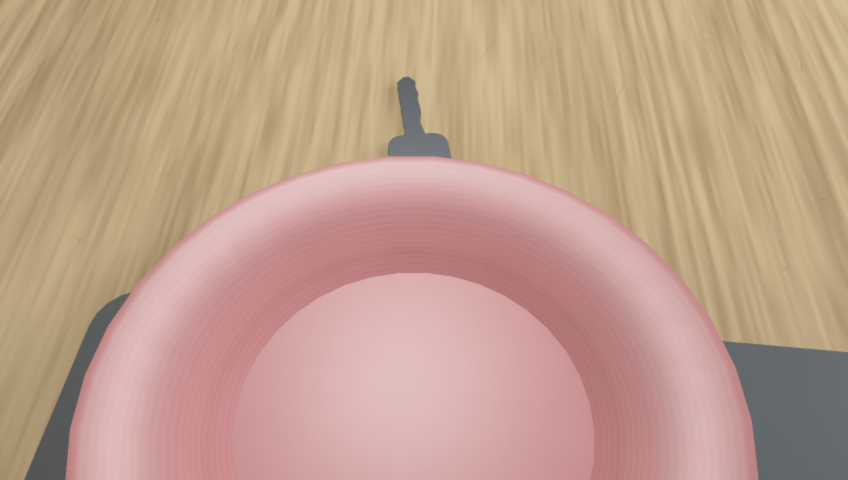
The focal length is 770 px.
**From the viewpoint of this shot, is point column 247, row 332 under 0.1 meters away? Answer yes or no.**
no

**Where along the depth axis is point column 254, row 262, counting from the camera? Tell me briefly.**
Close to 0.232 meters.

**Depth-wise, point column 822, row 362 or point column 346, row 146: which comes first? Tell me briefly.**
That's point column 822, row 362.

